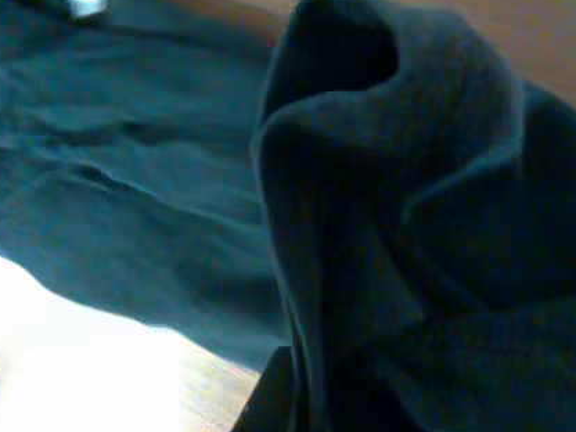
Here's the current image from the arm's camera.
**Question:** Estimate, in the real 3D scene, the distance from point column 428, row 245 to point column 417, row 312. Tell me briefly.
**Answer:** About 2.6 centimetres.

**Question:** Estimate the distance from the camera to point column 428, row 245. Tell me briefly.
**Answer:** Looks like 16.7 centimetres.

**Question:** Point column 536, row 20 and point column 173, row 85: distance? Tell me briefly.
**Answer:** Somewhere around 14.8 centimetres.

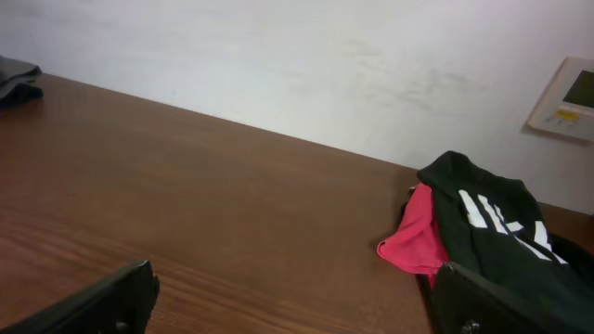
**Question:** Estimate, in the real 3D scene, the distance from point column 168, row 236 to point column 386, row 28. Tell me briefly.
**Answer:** About 46.9 centimetres.

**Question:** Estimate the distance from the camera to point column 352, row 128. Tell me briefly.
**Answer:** Looks like 60.8 centimetres.

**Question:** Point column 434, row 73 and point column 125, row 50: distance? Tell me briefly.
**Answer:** Somewhere around 60.5 centimetres.

